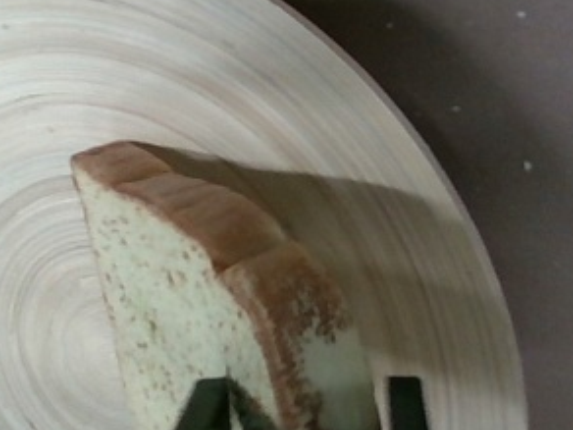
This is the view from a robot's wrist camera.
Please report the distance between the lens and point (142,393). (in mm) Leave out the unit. 221
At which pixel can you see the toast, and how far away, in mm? (212,297), 155 millimeters
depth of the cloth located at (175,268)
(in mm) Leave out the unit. not in the image
